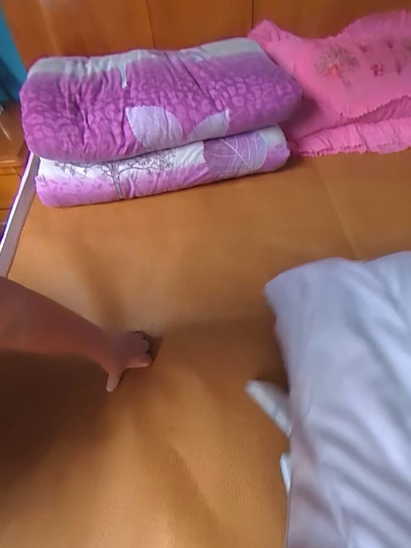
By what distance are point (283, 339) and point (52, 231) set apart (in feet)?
2.08

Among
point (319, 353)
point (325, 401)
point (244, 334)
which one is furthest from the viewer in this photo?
point (244, 334)

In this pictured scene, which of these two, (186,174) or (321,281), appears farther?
(186,174)

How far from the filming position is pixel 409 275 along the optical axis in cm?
43.5

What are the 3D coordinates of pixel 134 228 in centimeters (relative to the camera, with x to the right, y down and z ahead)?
(-17.5, -11.1, 73.7)

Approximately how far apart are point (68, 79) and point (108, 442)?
30.44 inches

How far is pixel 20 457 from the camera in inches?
18.92

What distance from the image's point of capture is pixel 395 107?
83.0 centimetres

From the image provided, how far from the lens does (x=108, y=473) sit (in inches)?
18.88

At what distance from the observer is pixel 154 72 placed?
69.6 centimetres

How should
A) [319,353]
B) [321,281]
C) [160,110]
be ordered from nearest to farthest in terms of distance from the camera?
[319,353] < [321,281] < [160,110]

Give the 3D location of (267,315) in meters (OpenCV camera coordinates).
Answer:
(0.123, 0.083, 0.593)

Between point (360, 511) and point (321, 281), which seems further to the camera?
point (321, 281)

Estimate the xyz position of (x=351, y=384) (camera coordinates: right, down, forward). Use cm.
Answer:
(17.6, 13.3, 36.2)

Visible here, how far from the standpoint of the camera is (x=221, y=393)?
53.5cm

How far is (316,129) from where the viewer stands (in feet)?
2.80

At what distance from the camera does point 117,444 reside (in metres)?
0.50

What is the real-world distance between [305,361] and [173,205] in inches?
20.01

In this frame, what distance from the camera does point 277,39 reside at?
956 mm

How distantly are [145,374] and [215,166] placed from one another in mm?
518

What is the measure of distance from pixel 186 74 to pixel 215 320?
56.4cm

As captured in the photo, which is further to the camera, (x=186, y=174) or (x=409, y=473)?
(x=186, y=174)

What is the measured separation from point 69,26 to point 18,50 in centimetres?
18.5
